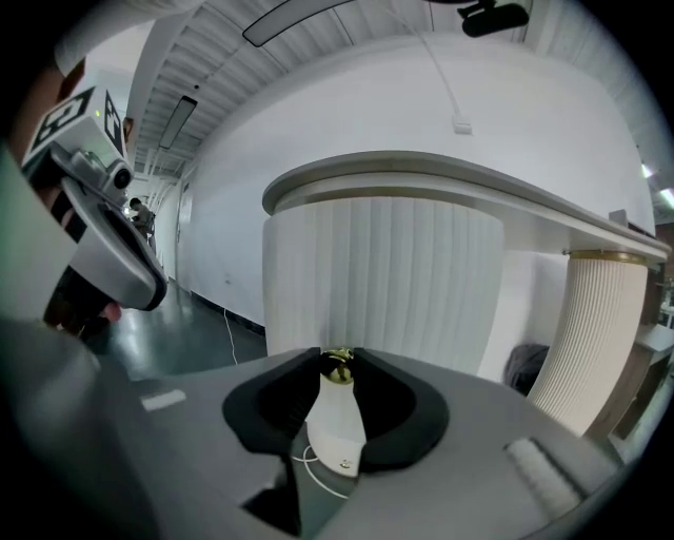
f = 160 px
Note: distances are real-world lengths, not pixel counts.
[request] how far between point [248, 295] and point [253, 297]
A rough figure will do.
[reply] about 74 mm
[request] Is point [308, 146] in front of point [248, 295], as seen from the camera? (yes/no)
[reply] yes
[request] Check whether point [464, 149] lies at a greater depth than point [252, 301]. (yes/no)
[reply] no
[request] Is point [333, 151] at a shallower depth than point [253, 297]? (yes/no)
[reply] yes
[request] Depth reading at point [251, 327]? A rough figure will do.
[reply] about 1240 mm
